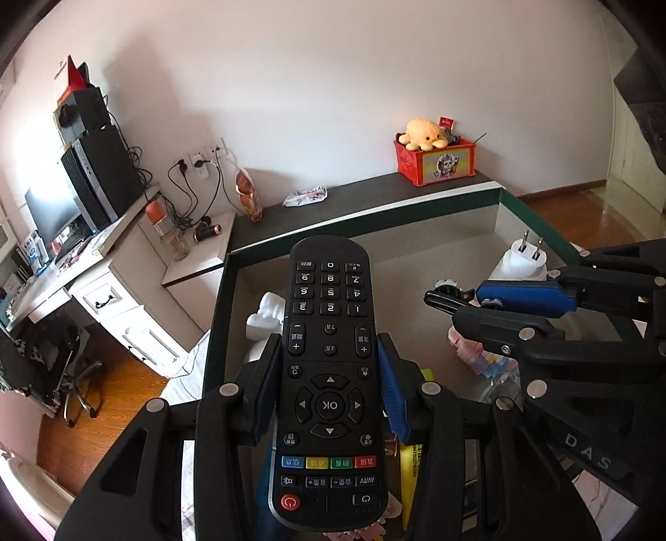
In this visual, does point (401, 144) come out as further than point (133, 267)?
Yes

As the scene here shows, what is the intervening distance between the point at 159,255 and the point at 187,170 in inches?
15.41

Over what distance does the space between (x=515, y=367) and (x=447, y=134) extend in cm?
120.2

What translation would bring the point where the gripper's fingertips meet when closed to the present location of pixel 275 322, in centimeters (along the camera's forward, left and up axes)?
(2.8, 3.2, 0.4)

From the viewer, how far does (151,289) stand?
0.787 metres

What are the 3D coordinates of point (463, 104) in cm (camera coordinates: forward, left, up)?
(94.6, -69.0, 85.7)

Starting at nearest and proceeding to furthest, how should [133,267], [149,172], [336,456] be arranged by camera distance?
[336,456] → [133,267] → [149,172]

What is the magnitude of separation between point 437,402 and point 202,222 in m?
1.153

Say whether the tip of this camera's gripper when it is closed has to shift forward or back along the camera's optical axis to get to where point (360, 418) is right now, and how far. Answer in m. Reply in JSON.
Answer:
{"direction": "back", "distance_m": 0.045}

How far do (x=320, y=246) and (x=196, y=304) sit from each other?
0.981 meters

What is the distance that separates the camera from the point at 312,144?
3.310 feet

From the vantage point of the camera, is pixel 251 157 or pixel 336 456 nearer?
pixel 336 456

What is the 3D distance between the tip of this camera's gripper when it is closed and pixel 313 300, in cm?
2.5

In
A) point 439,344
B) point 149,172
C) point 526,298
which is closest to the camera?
point 526,298

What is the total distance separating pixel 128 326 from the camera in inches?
29.57

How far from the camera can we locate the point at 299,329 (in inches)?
4.35

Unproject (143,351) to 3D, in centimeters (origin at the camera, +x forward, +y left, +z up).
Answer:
(85.7, 78.7, -33.1)

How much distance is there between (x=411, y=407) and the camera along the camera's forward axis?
7.0 centimetres

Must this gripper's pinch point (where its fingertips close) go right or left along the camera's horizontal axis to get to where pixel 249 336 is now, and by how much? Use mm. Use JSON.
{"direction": "left", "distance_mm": 51}

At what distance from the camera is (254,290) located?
23.7cm

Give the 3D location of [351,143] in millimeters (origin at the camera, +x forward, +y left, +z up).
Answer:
(1031, -106, 579)

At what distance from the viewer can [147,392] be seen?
0.973 m

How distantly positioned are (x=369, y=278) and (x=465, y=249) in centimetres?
15.5

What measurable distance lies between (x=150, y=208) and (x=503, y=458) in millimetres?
1024

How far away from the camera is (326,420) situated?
85 millimetres

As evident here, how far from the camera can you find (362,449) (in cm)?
7.7

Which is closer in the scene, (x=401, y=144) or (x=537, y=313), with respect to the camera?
(x=537, y=313)
